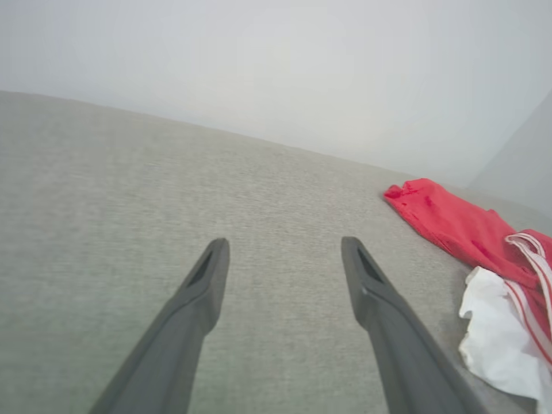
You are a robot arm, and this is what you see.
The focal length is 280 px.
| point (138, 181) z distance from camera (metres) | 0.255 |
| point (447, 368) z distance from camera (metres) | 0.055 |
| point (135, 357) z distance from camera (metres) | 0.060 |
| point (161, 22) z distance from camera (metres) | 0.442 |
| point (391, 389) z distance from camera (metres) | 0.061 |
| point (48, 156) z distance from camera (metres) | 0.252 |
